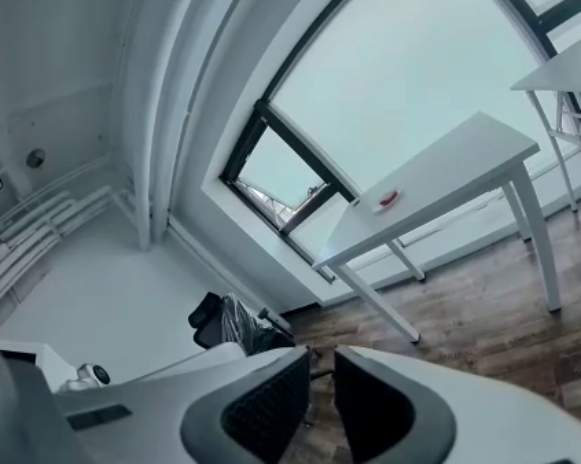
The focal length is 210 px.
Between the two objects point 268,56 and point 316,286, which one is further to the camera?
point 316,286

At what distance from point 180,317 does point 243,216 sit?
4.666 feet

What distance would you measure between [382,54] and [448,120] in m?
0.563

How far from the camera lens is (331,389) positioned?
1.153 meters

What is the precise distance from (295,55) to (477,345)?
6.380 ft

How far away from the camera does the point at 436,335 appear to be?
865mm

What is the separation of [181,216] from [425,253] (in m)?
2.567

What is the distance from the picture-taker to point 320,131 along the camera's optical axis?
1432 mm

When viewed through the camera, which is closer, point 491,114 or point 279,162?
point 491,114

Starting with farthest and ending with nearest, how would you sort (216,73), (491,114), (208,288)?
(208,288) → (216,73) → (491,114)

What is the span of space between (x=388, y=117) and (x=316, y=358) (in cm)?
188.0

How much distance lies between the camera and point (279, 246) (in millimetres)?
2108

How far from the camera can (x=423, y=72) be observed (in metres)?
0.889

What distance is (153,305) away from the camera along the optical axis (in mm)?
2119

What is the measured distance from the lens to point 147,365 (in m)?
1.823

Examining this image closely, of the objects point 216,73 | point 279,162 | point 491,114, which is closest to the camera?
point 491,114

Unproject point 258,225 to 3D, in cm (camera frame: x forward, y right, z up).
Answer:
(209.1, -31.8, 6.3)

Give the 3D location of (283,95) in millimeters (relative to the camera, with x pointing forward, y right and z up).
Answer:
(1398, -72, 1010)

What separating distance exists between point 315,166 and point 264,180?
701 mm

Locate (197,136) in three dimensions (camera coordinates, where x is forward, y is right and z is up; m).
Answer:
(1.580, -0.772, 0.775)

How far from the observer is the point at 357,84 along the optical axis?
1.123 metres

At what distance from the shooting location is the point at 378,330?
125.3 centimetres

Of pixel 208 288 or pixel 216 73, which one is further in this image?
pixel 208 288
